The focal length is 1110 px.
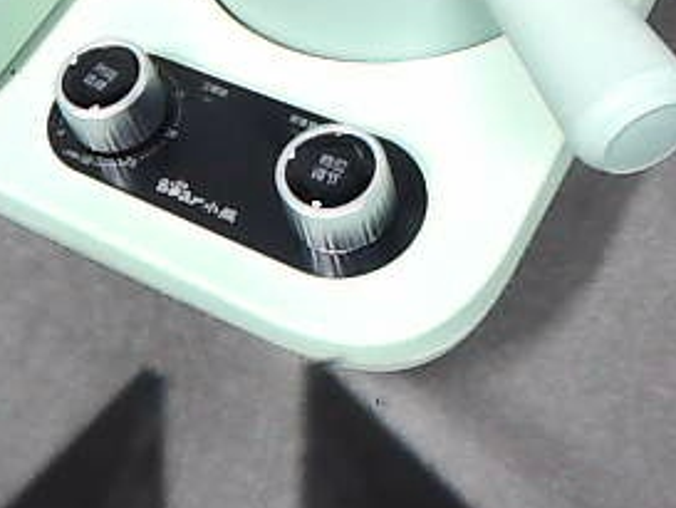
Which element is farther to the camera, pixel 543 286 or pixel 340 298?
pixel 543 286

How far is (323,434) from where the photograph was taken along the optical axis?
4.54 inches

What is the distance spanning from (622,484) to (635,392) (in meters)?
0.029

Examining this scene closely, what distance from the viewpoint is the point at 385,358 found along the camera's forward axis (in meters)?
0.319

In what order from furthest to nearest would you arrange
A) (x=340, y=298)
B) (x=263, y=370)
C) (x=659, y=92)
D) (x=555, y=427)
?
(x=263, y=370) → (x=555, y=427) → (x=340, y=298) → (x=659, y=92)

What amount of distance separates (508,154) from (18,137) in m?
0.161

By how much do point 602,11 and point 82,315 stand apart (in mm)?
214

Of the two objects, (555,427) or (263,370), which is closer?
(555,427)

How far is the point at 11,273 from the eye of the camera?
1.335 feet

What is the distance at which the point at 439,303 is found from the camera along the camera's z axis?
0.315 meters

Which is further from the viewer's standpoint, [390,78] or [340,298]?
[390,78]

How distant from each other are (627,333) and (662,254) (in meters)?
0.030

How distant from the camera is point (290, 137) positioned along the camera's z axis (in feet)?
1.137

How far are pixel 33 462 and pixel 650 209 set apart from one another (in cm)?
22.0

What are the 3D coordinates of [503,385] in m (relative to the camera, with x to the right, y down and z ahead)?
(0.051, 0.040, 0.360)

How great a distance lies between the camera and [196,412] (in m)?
0.370

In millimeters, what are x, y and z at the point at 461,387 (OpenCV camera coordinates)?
(38, 41, 361)

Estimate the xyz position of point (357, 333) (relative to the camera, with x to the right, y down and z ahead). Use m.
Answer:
(0.005, 0.022, 0.315)

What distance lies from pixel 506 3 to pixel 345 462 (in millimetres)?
204

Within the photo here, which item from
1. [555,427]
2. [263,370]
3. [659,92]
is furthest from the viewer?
[263,370]

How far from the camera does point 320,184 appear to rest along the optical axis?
320 mm

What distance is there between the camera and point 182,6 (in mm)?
383

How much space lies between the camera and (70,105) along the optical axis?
346mm
